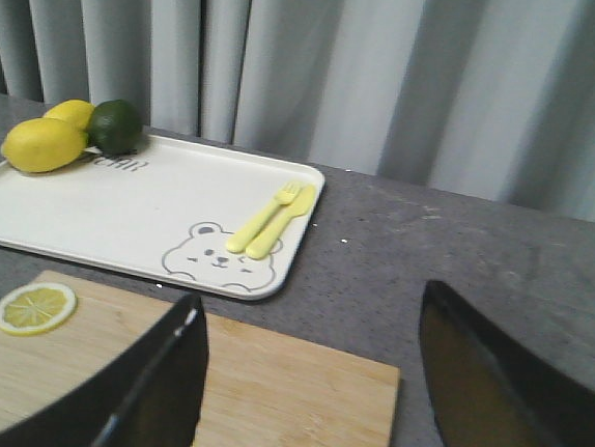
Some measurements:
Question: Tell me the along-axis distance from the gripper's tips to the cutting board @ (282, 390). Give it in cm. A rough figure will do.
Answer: 20 centimetres

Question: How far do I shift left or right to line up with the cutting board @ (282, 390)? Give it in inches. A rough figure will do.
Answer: left 1 inch

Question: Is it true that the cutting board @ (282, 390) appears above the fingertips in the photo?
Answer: no

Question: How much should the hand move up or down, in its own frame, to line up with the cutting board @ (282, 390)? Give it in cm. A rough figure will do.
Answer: down 20 centimetres

